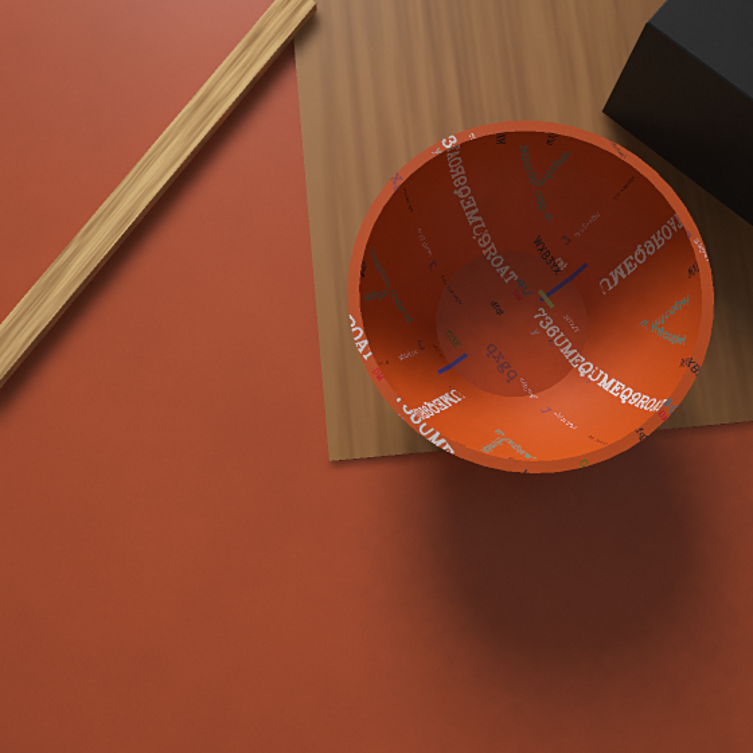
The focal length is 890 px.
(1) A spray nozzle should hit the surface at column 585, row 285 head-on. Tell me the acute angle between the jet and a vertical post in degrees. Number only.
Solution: 43
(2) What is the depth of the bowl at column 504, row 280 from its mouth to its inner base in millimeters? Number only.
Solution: 38
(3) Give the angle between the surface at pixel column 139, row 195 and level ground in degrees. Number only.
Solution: 0
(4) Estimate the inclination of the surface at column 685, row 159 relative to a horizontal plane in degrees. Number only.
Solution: 90
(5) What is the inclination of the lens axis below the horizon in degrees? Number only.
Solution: 79
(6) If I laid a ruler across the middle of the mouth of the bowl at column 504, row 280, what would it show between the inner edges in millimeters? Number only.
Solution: 100
